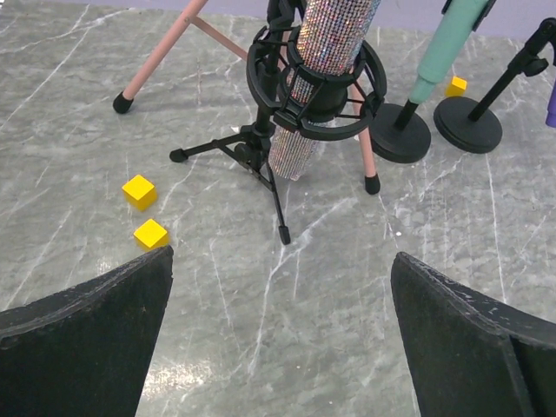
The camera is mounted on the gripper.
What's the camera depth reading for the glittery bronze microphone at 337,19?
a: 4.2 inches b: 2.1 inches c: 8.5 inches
c
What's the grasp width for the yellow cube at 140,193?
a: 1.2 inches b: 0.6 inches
a
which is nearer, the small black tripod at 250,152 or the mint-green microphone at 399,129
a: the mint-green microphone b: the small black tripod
b
